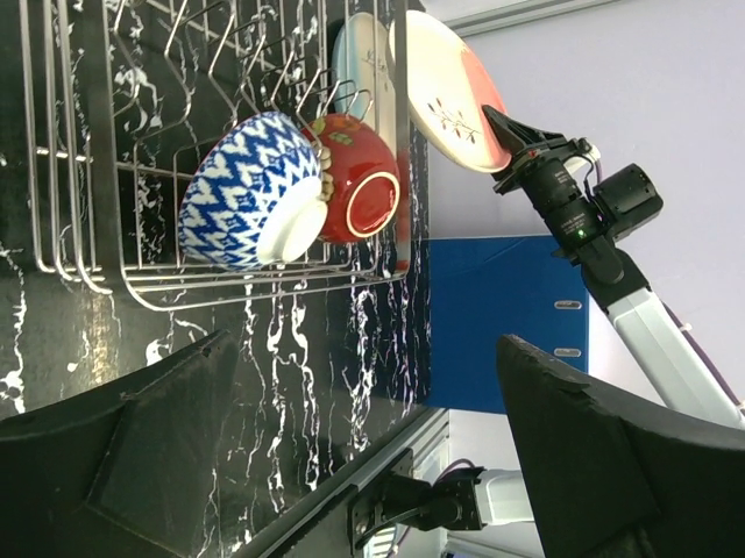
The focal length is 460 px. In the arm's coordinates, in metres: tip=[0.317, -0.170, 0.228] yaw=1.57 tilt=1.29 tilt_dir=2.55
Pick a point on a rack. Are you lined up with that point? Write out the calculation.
Rack: pixel (135, 92)
Going straight down, the gripper lands at: (18, 323)
Gap right in the picture ~ 0.058 m
Gap up in the picture ~ 0.156 m
Picture right, in the arm's axes = (cos(yaw), sin(yaw)) = (cos(1.57), sin(1.57)) = (0.001, 1.000)
Picture up, in the arm's axes = (-sin(yaw), cos(yaw)) = (-1.000, 0.001)
Move = gap right * picture right + gap up * picture up = 0.058 * (0.001, 1.000) + 0.156 * (-1.000, 0.001) = (-0.156, 0.058) m
Target = tip + move = (0.317, -0.170) + (-0.156, 0.058) = (0.161, -0.112) m
Distance to move = sqrt((-0.156)**2 + 0.058**2) = 0.166 m
Lined up (within 0.02 m)? 0.166 >= 0.02, so no
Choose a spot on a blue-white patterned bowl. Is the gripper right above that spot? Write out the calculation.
Blue-white patterned bowl: pixel (252, 214)
Going straight down, the gripper lands at: (18, 323)
Gap right in the picture ~ 0.071 m
Gap up in the picture ~ 0.066 m
Picture right, in the arm's axes = (cos(yaw), sin(yaw)) = (cos(1.57), sin(1.57)) = (0.001, 1.000)
Picture up, in the arm's axes = (-sin(yaw), cos(yaw)) = (-1.000, 0.001)
Move = gap right * picture right + gap up * picture up = 0.071 * (0.001, 1.000) + 0.066 * (-1.000, 0.001) = (-0.066, 0.071) m
Target = tip + move = (0.317, -0.170) + (-0.066, 0.071) = (0.251, -0.099) m
Distance to move = sqrt((-0.066)**2 + 0.071**2) = 0.097 m
Lined up (within 0.02 m)? 0.097 >= 0.02, so no
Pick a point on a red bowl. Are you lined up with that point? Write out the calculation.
Red bowl: pixel (361, 169)
Going straight down, the gripper lands at: (18, 323)
Gap right in the picture ~ 0.178 m
Gap up in the picture ~ 0.121 m
Picture right, in the arm's axes = (cos(yaw), sin(yaw)) = (cos(1.57), sin(1.57)) = (0.001, 1.000)
Picture up, in the arm's axes = (-sin(yaw), cos(yaw)) = (-1.000, 0.001)
Move = gap right * picture right + gap up * picture up = 0.178 * (0.001, 1.000) + 0.121 * (-1.000, 0.001) = (-0.121, 0.178) m
Target = tip + move = (0.317, -0.170) + (-0.121, 0.178) = (0.196, 0.008) m
Distance to move = sqrt((-0.121)**2 + 0.178**2) = 0.215 m
Lined up (within 0.02 m)? 0.215 >= 0.02, so no
